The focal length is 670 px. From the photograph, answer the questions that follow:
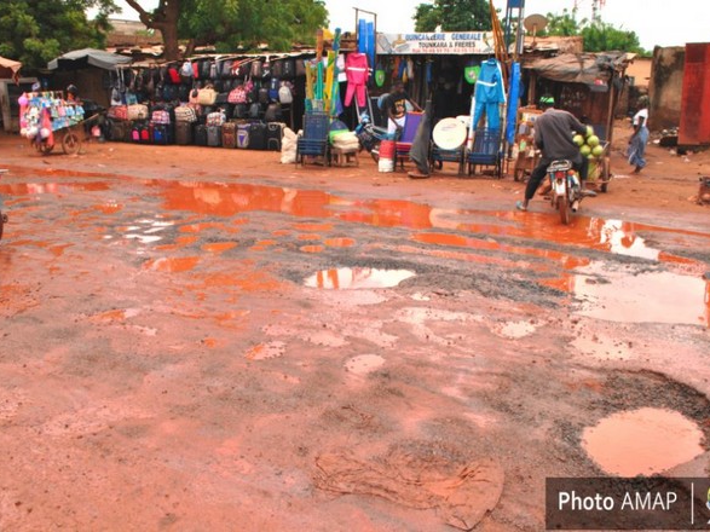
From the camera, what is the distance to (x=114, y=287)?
553 centimetres

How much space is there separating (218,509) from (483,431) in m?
1.35

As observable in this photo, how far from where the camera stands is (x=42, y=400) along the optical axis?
11.7 ft

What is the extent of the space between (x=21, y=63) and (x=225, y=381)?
763 inches

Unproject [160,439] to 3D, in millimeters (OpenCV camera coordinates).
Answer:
(-933, 831, 3191)

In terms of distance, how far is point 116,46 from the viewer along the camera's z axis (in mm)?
27089

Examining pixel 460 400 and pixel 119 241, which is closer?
pixel 460 400

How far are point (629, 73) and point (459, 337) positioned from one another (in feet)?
101

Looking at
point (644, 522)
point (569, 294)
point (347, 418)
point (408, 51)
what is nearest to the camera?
point (644, 522)

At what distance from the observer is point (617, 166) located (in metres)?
15.5

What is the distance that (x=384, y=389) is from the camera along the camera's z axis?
3731 millimetres

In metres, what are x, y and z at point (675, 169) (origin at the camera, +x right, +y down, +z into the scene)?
(7.21, -2.16, 15.15)

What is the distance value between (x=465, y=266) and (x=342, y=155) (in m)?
8.45

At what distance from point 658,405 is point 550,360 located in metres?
0.69

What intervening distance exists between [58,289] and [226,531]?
142 inches

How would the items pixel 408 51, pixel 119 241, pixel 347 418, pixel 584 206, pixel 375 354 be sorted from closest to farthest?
pixel 347 418 → pixel 375 354 → pixel 119 241 → pixel 584 206 → pixel 408 51

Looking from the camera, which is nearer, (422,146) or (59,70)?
(422,146)

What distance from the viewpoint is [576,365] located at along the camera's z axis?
13.5 ft

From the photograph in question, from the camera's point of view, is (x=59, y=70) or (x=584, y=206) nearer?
(x=584, y=206)

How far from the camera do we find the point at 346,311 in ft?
16.5

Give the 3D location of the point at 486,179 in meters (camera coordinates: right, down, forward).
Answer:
(2.49, -1.64, 12.70)

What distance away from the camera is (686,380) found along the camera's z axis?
3.94 metres

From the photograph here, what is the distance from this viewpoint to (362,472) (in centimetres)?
295
